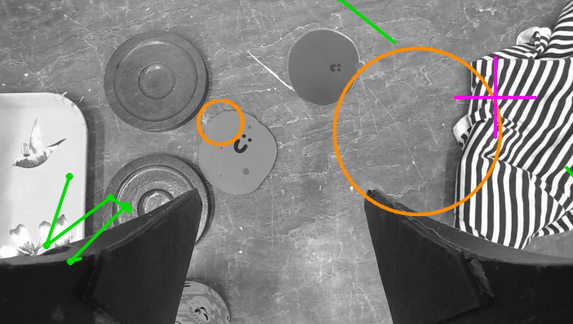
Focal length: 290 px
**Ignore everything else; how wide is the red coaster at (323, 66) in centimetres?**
7.8

